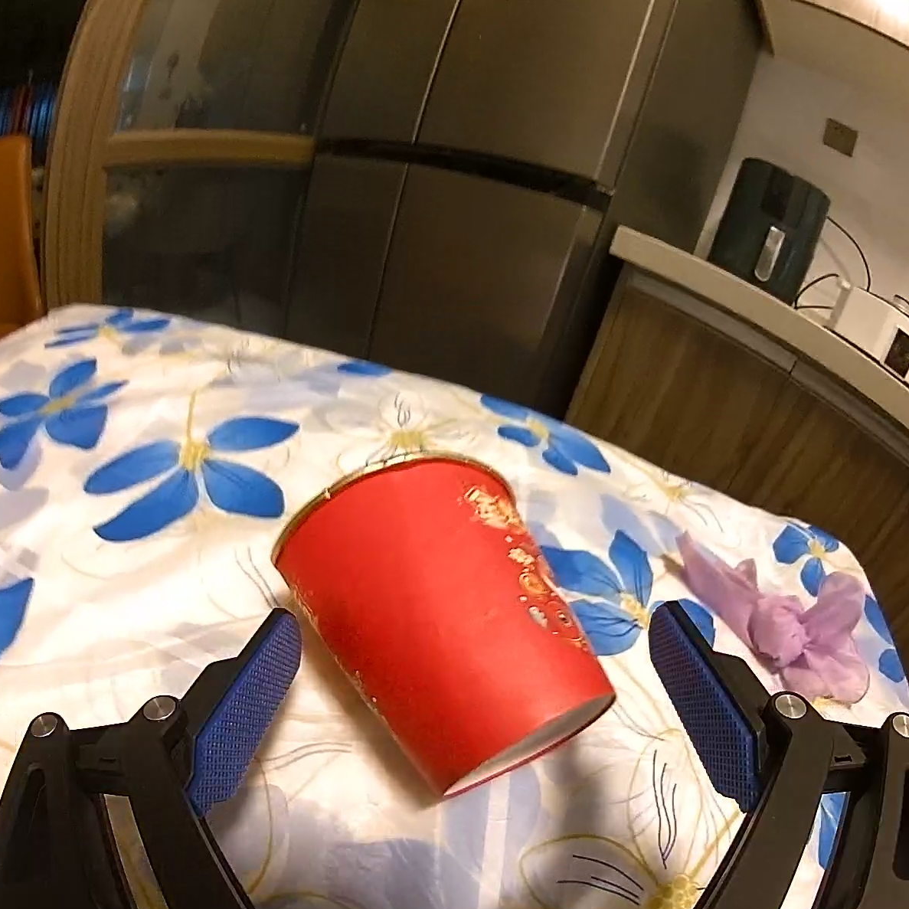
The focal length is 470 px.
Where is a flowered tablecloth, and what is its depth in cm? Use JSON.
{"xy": [99, 537], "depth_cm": 13.7}
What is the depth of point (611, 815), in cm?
11.2
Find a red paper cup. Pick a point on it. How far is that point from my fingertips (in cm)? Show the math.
Where the fingertips would meet: pixel (475, 609), depth ≈ 13.1 cm
Red paper cup: pixel (443, 613), depth ≈ 10.1 cm
Ahead = object depth − fingertip depth = 10.1 − 13.1 = -3.0 cm
Right of the fingertips ≈ -0.7 cm
Down from the fingertips ≈ -0.7 cm
Straight-line distance = √(ahead² + right² + down²) = √((-3.0)² + (-0.7)² + (-0.7)²) = 3.2 cm
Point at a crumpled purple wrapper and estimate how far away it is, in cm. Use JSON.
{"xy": [803, 621], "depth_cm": 19.7}
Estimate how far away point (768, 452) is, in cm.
62.7
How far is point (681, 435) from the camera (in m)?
0.713
